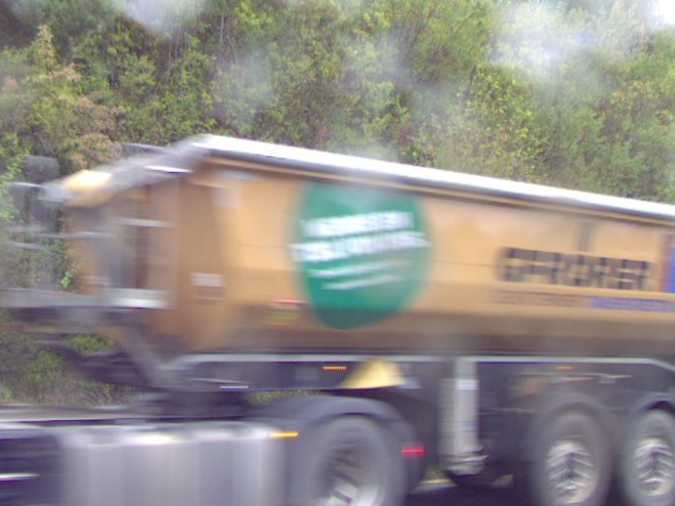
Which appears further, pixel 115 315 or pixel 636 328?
pixel 636 328

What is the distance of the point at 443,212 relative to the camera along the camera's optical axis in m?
8.27

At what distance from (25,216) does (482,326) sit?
4.59 meters

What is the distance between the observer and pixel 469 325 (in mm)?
8807

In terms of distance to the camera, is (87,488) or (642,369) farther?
(642,369)

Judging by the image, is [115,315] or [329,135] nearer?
[115,315]

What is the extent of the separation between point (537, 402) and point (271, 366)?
9.40ft

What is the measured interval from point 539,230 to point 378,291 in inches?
76.6

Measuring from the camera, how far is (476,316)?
8.97 meters

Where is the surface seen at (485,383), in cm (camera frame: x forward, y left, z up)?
(939, -134, -118)

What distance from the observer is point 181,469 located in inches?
252

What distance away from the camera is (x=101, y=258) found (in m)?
5.97

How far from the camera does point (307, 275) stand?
7.42 metres

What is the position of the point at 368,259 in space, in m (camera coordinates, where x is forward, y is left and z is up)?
(7.75, -0.22, -0.05)

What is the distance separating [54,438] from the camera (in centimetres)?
567

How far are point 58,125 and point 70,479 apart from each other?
212 centimetres

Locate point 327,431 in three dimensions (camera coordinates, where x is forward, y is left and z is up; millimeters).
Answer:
(7417, 81, -1308)

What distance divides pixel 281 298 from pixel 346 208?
851mm

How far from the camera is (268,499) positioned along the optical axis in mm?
6754

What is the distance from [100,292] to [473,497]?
3.91m

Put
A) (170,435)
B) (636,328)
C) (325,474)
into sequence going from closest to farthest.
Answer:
(170,435), (325,474), (636,328)

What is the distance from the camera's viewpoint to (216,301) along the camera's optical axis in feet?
24.6

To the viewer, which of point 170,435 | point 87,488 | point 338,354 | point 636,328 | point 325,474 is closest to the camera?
point 87,488
